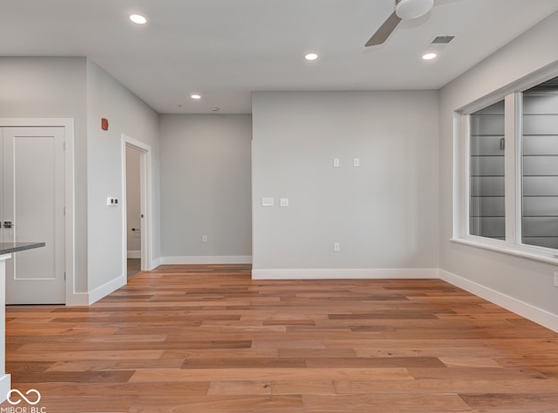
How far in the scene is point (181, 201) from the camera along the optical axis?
621cm

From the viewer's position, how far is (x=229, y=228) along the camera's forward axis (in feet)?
20.5

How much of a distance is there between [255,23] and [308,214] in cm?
269

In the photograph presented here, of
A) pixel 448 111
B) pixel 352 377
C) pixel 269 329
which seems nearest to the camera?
pixel 352 377

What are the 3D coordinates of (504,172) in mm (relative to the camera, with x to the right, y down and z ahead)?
(2455, -364, 3620)

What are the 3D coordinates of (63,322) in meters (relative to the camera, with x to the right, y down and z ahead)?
(-2.06, 1.11, 3.17)

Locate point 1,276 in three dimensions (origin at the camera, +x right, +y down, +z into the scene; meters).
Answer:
(-1.57, 0.40, 1.88)

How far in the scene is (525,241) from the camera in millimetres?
3438

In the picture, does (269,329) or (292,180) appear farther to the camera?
(292,180)

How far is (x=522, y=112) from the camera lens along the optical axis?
345 centimetres

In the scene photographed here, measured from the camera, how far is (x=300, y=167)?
4923mm

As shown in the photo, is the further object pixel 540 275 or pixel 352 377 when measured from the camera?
pixel 540 275

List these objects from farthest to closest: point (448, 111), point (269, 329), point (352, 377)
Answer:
point (448, 111)
point (269, 329)
point (352, 377)

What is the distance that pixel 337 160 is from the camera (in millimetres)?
4927

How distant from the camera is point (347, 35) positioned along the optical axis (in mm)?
3275

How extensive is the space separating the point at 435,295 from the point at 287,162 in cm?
264

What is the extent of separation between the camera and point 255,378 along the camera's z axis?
211 cm

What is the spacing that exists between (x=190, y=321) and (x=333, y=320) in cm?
137

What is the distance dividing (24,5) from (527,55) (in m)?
4.45

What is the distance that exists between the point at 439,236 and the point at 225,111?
413 centimetres

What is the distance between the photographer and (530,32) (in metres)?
3.11

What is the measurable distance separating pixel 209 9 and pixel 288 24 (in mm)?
719
